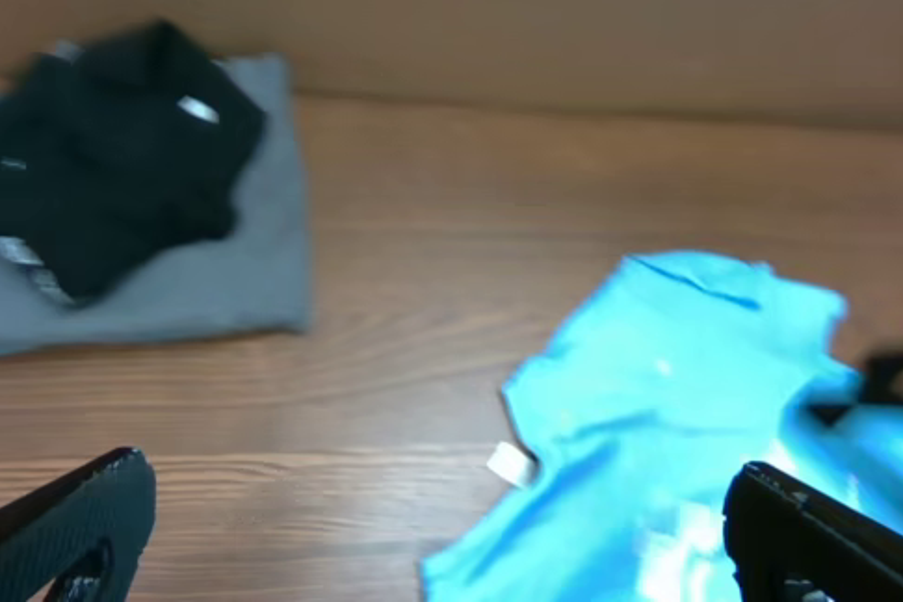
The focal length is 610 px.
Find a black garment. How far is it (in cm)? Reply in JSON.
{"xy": [84, 168], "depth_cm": 43.7}
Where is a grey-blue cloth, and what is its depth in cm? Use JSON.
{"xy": [225, 287], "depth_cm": 48.1}
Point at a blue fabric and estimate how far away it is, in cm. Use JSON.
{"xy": [662, 381], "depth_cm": 57.0}
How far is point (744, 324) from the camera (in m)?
0.614
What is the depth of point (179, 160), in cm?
46.9
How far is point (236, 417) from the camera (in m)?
0.494
